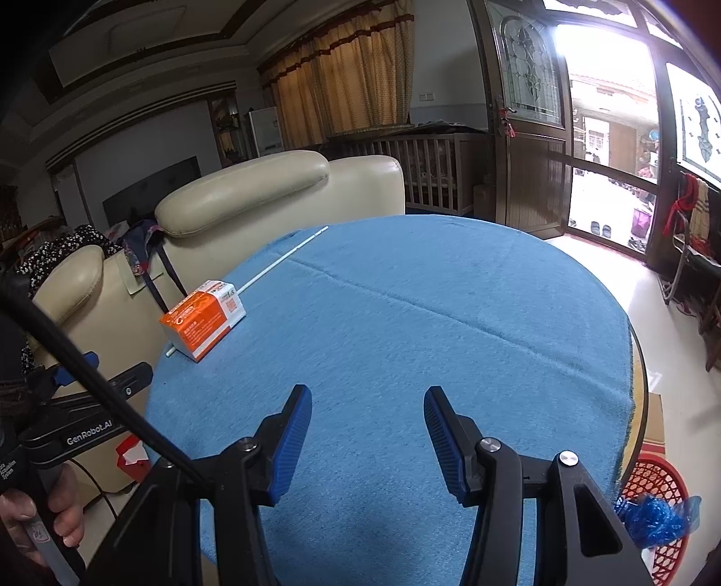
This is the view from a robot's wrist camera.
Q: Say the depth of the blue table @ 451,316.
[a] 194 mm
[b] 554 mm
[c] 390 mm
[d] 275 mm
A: [c] 390 mm
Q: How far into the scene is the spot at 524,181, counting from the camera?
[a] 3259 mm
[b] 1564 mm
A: [b] 1564 mm
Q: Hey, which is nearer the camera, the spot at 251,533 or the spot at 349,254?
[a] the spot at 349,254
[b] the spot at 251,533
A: [b] the spot at 251,533
